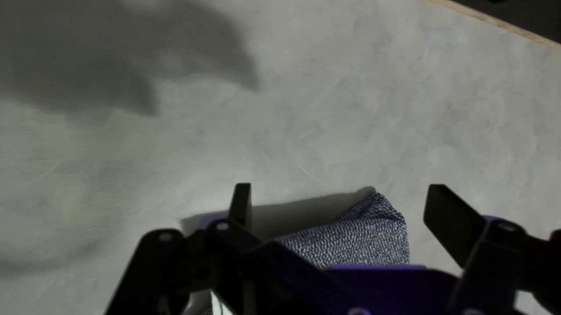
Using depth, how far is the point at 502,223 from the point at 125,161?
22.1 cm.

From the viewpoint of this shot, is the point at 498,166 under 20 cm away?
No.

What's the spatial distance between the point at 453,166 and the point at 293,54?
24.2 cm.

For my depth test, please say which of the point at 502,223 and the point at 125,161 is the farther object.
The point at 125,161.

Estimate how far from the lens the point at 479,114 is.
38.9 cm.

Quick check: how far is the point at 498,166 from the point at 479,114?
8.2 cm.

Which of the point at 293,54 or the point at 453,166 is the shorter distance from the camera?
The point at 293,54.

